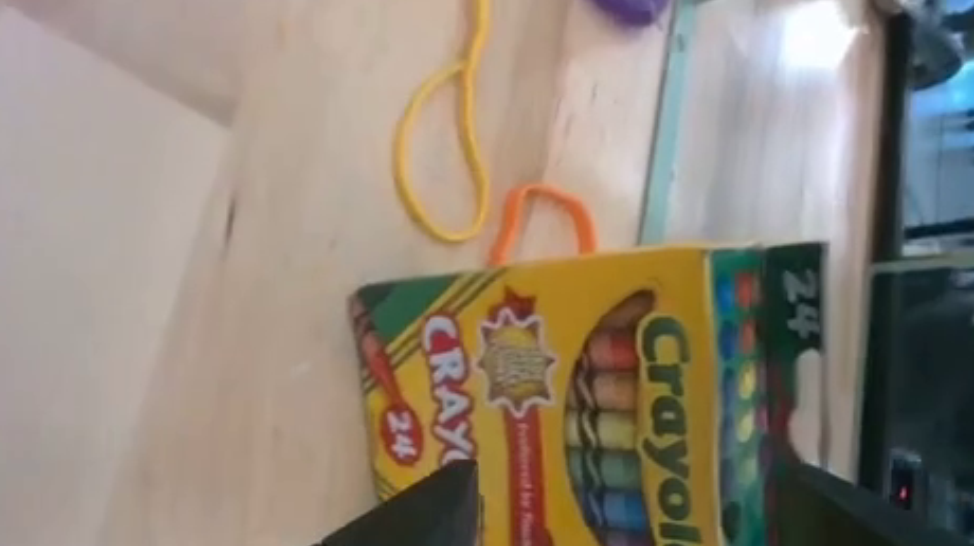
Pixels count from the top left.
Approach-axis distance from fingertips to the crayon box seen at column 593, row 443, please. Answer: 0.7 inches
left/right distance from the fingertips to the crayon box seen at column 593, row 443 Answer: 0.3 inches to the left
